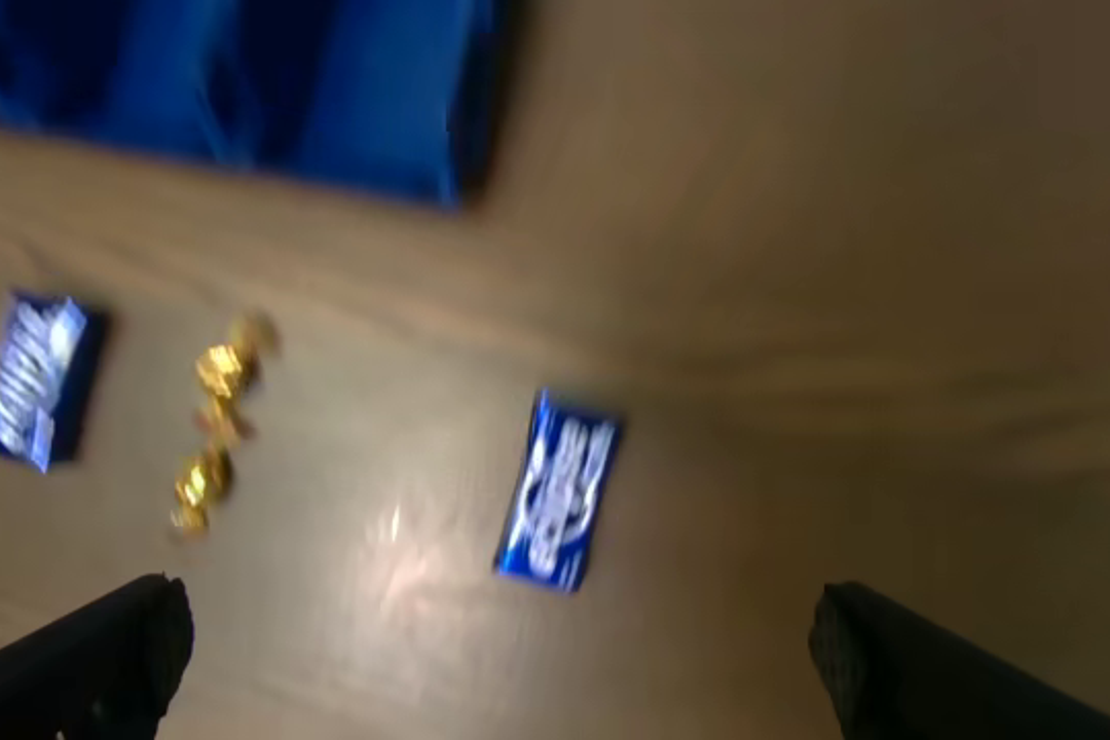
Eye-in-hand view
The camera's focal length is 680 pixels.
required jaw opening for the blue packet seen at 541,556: 34 mm.
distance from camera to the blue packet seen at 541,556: 281 mm.
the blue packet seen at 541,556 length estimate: 74 mm.
